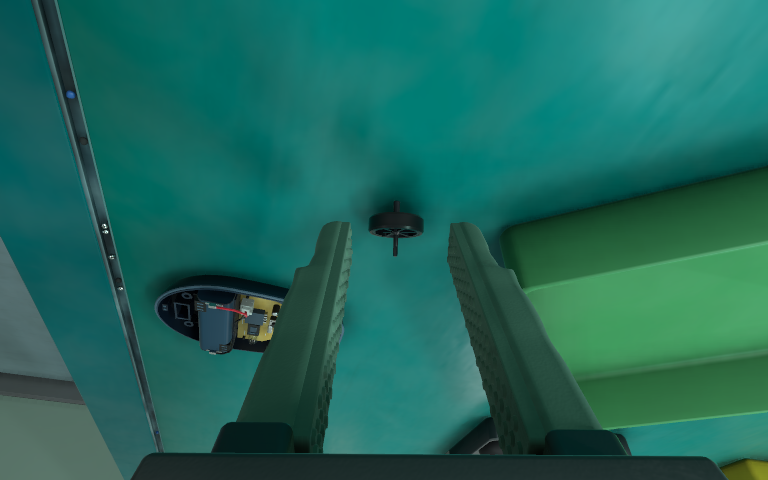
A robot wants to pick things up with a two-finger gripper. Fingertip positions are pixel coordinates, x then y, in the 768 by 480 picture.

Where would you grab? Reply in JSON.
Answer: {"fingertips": [[344, 218], [447, 216]]}

